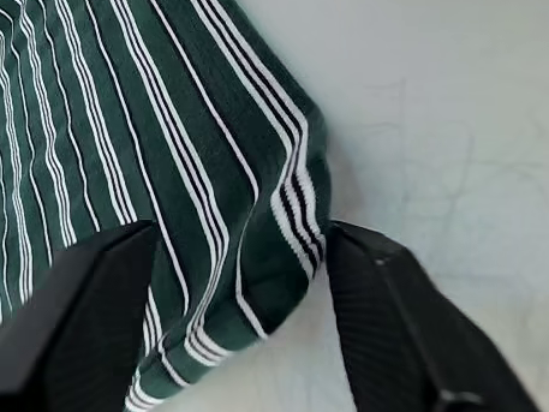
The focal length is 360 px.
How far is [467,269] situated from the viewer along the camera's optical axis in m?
0.08

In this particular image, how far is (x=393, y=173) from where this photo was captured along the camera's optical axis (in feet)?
0.32

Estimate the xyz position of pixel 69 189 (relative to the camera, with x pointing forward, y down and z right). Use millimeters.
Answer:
(186, -9, -109)

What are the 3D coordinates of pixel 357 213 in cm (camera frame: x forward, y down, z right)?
(9.5, 0.2, 2.1)

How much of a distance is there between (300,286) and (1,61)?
0.34 metres

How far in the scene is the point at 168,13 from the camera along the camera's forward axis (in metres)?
0.16

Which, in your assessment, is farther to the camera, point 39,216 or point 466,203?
point 39,216

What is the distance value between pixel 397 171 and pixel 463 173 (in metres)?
0.01

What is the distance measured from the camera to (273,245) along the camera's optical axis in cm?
9.4

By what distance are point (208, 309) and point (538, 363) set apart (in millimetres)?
76

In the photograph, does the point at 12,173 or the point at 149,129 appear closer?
the point at 149,129

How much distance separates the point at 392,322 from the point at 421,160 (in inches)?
1.96

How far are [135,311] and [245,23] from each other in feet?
0.35

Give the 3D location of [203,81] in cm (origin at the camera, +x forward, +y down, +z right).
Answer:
(13.6, -4.7, -2.7)

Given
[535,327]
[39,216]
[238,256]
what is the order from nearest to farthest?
[535,327]
[238,256]
[39,216]

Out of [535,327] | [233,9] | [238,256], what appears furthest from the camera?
[233,9]

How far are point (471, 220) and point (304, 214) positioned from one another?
0.04 metres

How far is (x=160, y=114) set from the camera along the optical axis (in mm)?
149

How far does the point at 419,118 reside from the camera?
9.9cm

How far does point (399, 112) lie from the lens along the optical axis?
10.1cm

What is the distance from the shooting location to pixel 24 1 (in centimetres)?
28.2

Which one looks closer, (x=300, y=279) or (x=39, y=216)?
(x=300, y=279)

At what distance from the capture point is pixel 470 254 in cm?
8.3
